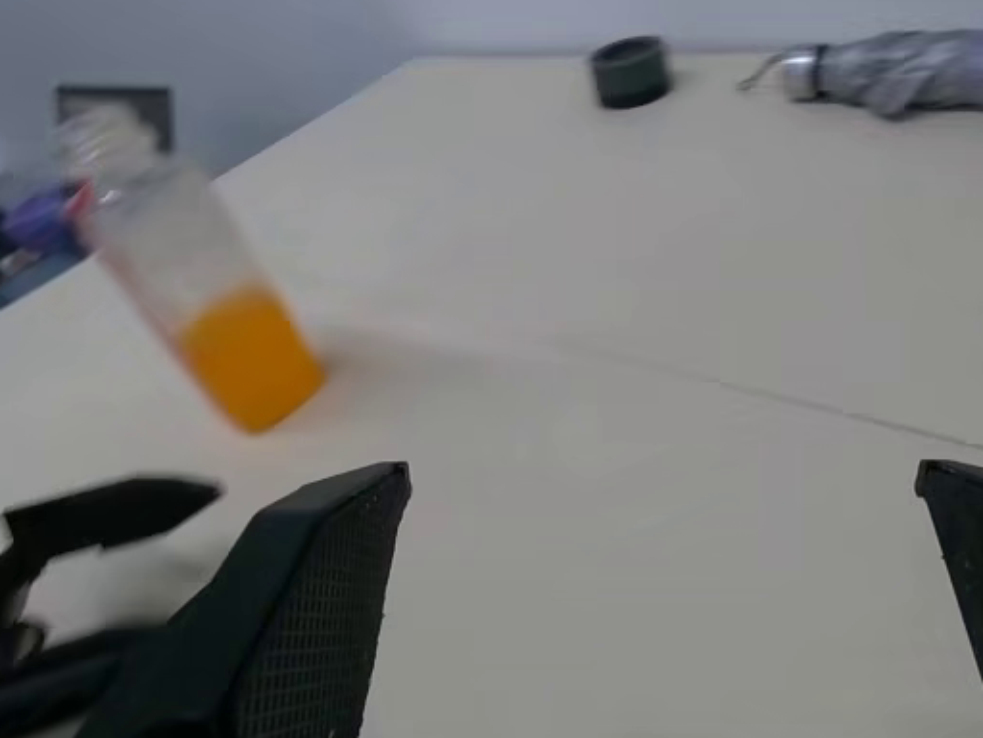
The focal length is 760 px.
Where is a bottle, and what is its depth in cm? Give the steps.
Position in the image: (192, 291)
Edges: (133, 302), (234, 223)
Span in pixels = sqrt((234 - 133)^2 + (302 - 223)^2) = 128 px
Real span: about 6.2 cm
Depth = focal length * real span / span in pixels = 760 * 6.2 / 128 = 36.8 cm
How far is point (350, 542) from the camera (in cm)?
8.1
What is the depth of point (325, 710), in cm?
7.1
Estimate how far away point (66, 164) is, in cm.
31.1
